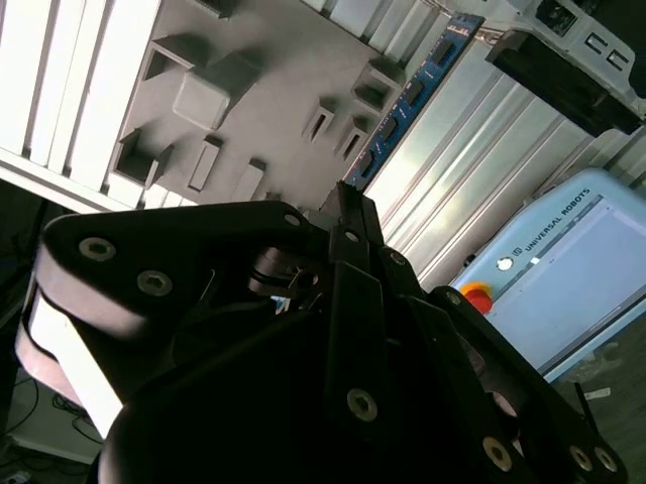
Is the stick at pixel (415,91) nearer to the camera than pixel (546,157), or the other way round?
stick at pixel (415,91)
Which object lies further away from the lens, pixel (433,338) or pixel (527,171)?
pixel (527,171)
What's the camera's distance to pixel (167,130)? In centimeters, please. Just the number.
37.9
